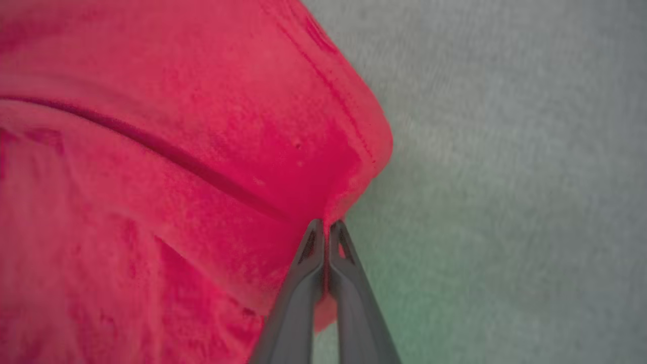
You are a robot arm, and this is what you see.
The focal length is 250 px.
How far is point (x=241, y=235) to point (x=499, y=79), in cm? 15.1 cm
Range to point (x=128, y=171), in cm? 12.3 cm
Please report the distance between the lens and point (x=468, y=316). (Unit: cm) 12.1 cm
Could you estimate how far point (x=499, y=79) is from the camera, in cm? 12.7 cm
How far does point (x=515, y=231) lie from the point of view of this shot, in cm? 12.2 cm
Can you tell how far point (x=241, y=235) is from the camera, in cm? 11.7 cm
